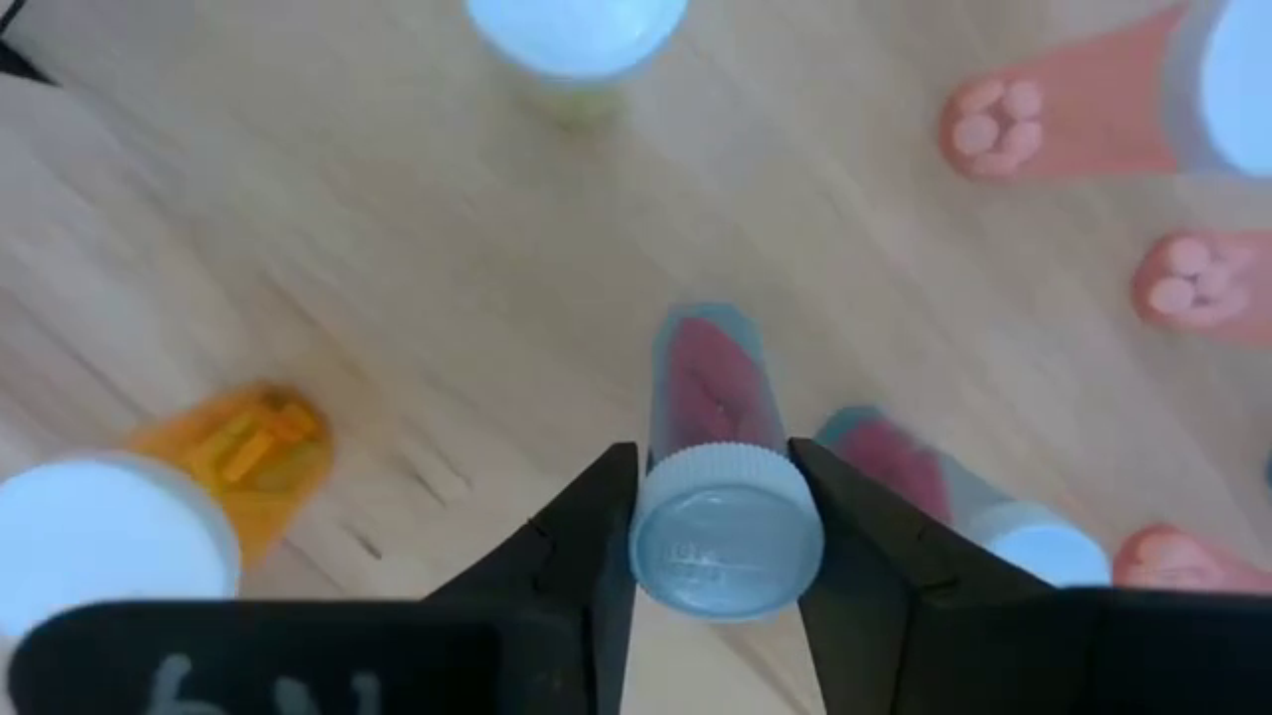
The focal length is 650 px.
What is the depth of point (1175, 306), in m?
0.144
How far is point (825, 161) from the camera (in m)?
0.137
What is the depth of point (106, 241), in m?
0.169
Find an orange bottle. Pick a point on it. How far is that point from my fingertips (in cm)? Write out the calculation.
Where the fingertips would meet: pixel (704, 470), depth ≈ 10.9 cm
Orange bottle: pixel (249, 443), depth ≈ 15.9 cm
Ahead = object depth - fingertip depth = 15.9 - 10.9 = 5.0 cm
Right of the fingertips ≈ -10.8 cm
Down from the fingertips ≈ 0.2 cm
Straight-line distance = √(ahead² + right² + down²) = √(5.0² + (-10.8)² + 0.2²) = 11.9 cm
